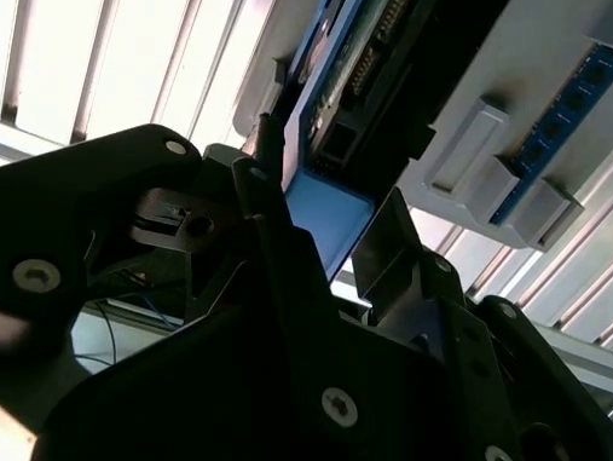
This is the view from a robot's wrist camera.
When pixel (576, 307) and pixel (365, 326) are compared by distance to the camera, the closer is pixel (365, 326).
The depth at pixel (113, 419) is 0.058 m.
Between pixel (576, 307) and pixel (40, 289), the distance is 0.377 m.
The range from the camera to pixel (595, 96) is 0.235 m.
A string stretched from pixel (113, 419) to pixel (438, 202) would measure 0.259 m.
Looking through the camera, pixel (350, 350) is about 0.075 m away.
In this image, the depth of pixel (438, 202) is roughly 0.292 m.
From the viewpoint of this photo, pixel (40, 289) is 0.063 m away.
